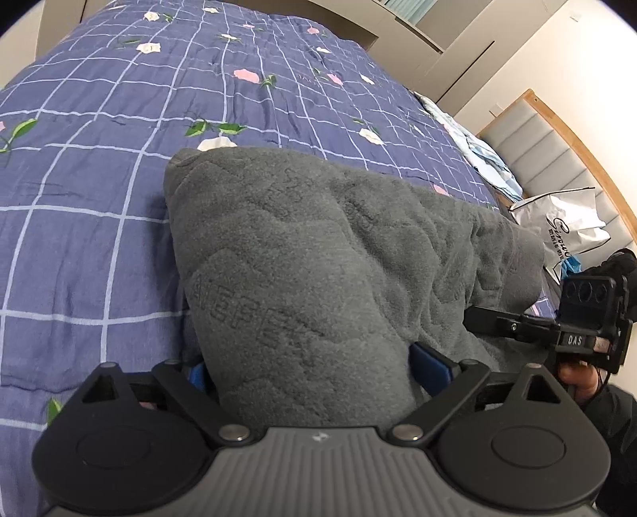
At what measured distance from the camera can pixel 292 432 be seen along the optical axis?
0.201ft

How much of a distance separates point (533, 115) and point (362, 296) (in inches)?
78.66

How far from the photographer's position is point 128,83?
0.724ft

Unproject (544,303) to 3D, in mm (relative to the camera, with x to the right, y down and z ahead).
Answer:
(487, 59, 510)

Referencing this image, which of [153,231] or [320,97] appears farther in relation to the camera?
[320,97]

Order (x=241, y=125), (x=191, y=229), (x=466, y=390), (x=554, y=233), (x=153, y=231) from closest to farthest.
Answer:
(x=466, y=390)
(x=191, y=229)
(x=153, y=231)
(x=241, y=125)
(x=554, y=233)

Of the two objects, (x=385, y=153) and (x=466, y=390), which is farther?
(x=385, y=153)

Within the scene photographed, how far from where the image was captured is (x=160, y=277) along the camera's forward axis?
0.155 m

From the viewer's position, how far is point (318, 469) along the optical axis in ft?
0.163

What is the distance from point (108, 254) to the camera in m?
0.141

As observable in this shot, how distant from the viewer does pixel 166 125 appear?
22.0cm

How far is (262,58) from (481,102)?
2159 millimetres

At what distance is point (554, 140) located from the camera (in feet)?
3.896

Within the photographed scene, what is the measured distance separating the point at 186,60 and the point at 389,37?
1.648 m

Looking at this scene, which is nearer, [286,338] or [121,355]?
[286,338]

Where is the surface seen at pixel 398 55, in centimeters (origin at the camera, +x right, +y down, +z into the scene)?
(48.8, -141.3, 144.8)

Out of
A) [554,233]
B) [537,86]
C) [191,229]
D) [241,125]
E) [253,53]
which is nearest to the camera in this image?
[191,229]

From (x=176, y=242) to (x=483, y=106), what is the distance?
8.219 ft

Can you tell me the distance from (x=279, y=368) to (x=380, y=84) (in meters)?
0.901

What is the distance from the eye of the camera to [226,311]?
0.105 meters

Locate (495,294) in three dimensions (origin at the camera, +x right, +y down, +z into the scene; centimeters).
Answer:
(14.2, 1.4, 21.2)

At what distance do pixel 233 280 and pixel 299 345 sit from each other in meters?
0.035

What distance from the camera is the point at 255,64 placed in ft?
1.300
